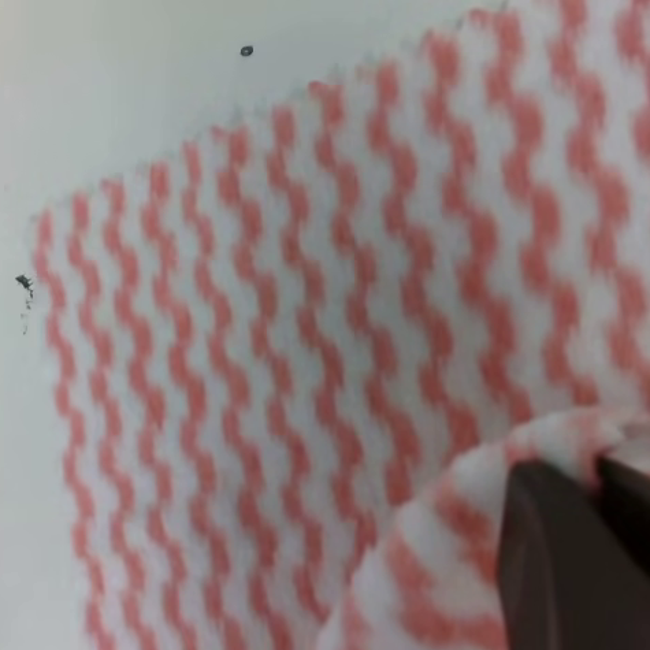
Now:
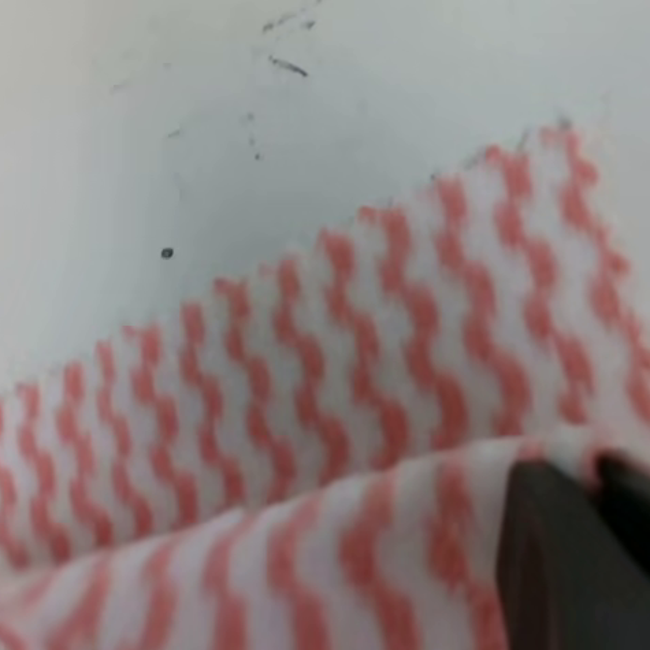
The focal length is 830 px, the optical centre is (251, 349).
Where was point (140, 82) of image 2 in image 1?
out of view
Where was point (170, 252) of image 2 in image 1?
[249, 50]
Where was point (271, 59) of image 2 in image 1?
out of view
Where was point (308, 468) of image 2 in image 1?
[398, 252]
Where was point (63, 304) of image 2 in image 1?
[140, 111]
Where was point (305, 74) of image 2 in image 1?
out of view
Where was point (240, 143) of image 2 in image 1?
out of view
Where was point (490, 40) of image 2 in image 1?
out of view
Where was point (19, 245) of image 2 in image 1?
[92, 53]
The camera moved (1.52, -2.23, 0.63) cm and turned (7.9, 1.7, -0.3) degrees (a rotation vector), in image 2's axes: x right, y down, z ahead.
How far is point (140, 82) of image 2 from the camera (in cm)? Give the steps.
In image 1: out of view, so can't triangulate
Depth ≈ 24.7 cm
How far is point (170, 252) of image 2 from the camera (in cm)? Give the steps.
In image 1: (249, 50)
Lens distortion: small
Without the rotation = (249, 50) rotated by (-7.9, -1.7, 0.3) degrees = (226, 174)
Parallax in y = 174 - 252 = -78 px
Pixels from centre = 174 - 349 = -175 px
Depth = (focal length × move down - pixels from centre × move ahead) / parallax = (830 × (-2.23) - (-175) × 0.63) / (-78) = (-1850.9 - (-110.25)) / (-78) = -1740.65 / (-78) = 22.3 cm
